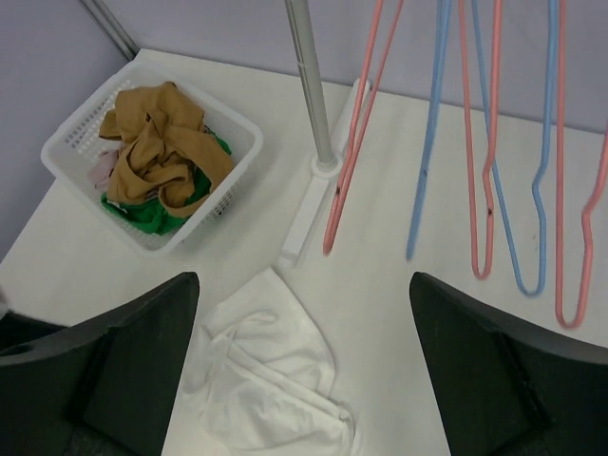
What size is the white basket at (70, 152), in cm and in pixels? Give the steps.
Real span ≈ 26.3 cm
Opposite edges: (97, 215), (210, 96)
Span in the image = √((210 - 97)² + (215 - 96)²) = 164 px
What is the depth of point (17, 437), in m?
0.06
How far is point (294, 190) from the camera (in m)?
0.65
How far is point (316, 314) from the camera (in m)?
0.56
